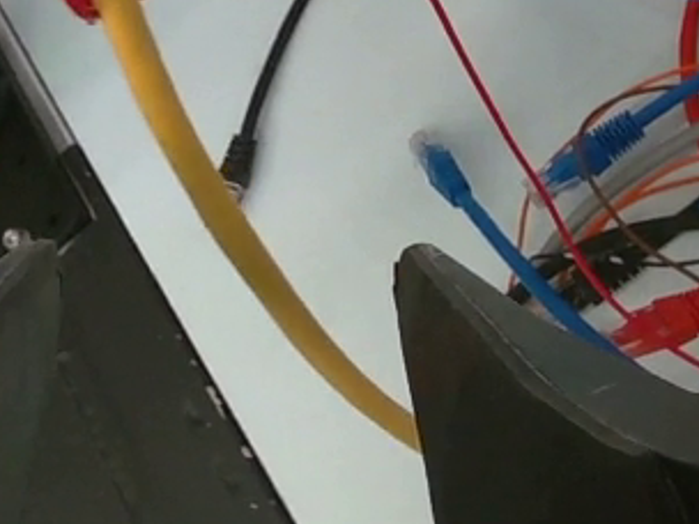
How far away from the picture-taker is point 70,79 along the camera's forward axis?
44.6 cm

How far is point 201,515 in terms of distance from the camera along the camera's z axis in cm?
38.2

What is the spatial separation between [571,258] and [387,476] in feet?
0.355

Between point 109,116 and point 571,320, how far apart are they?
245 mm

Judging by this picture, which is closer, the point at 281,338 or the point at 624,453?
the point at 624,453

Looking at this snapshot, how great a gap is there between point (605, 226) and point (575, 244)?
0.042 ft

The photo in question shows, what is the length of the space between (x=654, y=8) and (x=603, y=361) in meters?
0.284

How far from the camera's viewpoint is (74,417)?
411 millimetres

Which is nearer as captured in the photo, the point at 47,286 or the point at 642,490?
the point at 642,490

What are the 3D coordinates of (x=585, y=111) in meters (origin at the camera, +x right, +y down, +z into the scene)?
(0.089, -0.058, 0.351)

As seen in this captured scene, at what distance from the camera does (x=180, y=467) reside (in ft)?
1.276

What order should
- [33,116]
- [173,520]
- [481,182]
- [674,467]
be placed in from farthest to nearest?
[33,116], [173,520], [481,182], [674,467]

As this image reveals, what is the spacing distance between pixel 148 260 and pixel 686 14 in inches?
9.68

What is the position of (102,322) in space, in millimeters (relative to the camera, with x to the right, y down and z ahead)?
(-116, 28, 414)

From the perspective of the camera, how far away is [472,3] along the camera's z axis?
1.224ft

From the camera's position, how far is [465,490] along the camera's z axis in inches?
4.36

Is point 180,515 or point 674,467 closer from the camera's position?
point 674,467

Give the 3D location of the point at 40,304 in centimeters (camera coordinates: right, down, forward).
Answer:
(-4.5, 0.6, 12.8)

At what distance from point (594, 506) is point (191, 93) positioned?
0.371 meters

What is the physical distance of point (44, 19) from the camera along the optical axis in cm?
45.8

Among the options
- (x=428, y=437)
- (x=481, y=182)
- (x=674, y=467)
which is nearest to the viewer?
(x=674, y=467)

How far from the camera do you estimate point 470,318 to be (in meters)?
0.110

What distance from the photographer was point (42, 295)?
129 millimetres
